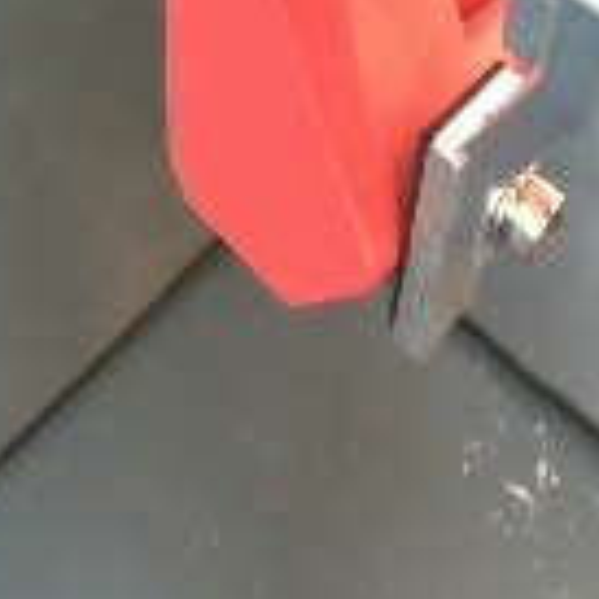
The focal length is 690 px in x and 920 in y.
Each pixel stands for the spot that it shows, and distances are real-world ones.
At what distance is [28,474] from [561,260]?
0.829 ft

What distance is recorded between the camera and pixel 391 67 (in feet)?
0.438

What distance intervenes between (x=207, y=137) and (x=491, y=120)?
58mm

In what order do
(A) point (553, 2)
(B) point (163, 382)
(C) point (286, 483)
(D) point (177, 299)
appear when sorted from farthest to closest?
(D) point (177, 299), (B) point (163, 382), (C) point (286, 483), (A) point (553, 2)

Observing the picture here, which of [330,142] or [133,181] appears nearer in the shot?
[330,142]

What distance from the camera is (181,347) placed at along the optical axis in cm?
33.3

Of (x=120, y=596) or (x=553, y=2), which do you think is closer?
(x=553, y=2)

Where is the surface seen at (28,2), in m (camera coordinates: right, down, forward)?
(-0.118, -0.097, 0.298)

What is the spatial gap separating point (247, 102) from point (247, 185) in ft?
0.046

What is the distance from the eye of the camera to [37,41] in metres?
0.300

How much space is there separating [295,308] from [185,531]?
0.343ft

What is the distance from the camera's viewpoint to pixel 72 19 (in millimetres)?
310

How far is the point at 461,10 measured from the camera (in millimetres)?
164

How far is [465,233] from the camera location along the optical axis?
123 mm

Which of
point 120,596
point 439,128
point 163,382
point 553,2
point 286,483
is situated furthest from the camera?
point 163,382

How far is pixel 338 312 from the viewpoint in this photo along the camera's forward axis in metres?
0.349

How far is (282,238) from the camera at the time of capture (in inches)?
5.51

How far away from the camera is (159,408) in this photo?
315 millimetres

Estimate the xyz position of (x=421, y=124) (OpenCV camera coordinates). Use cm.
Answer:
(2.4, -2.6, 13.7)

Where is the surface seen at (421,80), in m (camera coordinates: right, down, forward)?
(0.024, -0.032, 0.138)

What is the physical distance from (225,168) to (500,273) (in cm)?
22.2

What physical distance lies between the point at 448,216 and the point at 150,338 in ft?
0.782

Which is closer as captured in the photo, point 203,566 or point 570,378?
point 203,566
